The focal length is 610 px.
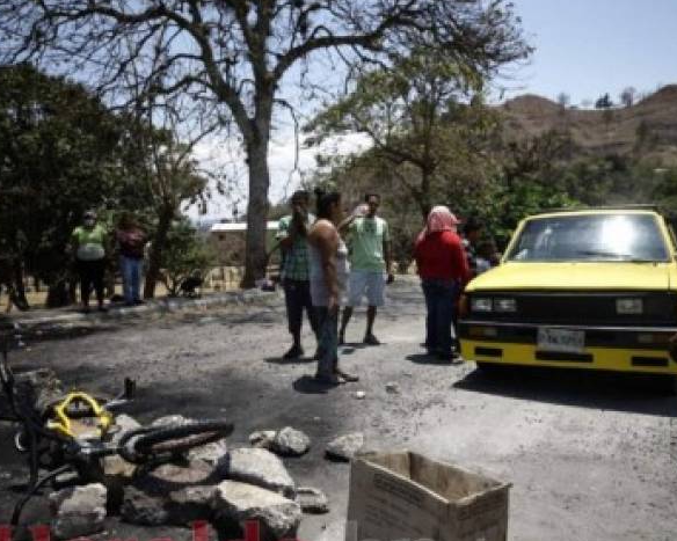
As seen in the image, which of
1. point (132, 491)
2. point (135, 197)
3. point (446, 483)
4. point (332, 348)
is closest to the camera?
point (446, 483)

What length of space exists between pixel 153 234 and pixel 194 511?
605 inches

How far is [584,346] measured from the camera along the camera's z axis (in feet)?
17.0

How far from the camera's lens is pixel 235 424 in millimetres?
4741

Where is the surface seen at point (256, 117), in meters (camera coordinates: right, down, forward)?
(-2.04, -3.80, 15.02)

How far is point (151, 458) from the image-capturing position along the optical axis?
11.2 feet

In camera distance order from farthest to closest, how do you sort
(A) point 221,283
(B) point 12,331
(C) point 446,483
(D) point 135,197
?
1. (A) point 221,283
2. (D) point 135,197
3. (B) point 12,331
4. (C) point 446,483

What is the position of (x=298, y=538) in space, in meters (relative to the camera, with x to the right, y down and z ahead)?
(-0.20, 1.33, 3.00)

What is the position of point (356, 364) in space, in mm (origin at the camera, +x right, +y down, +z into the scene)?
(199, 1054, 6799)

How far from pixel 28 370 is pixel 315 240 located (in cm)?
368

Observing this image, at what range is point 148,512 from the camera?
122 inches

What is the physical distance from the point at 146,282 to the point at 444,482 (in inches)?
580

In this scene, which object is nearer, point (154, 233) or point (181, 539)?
point (181, 539)

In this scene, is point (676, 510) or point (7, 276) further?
point (7, 276)

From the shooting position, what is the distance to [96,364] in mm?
6965

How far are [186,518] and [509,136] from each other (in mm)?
30068

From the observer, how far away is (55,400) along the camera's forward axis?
164 inches

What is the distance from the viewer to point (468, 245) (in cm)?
772

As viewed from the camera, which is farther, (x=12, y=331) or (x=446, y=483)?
(x=12, y=331)

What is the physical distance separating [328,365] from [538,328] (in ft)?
6.44

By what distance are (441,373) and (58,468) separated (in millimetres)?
3946

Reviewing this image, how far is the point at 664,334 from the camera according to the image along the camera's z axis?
16.2 feet

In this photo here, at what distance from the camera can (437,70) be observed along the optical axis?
15708 mm
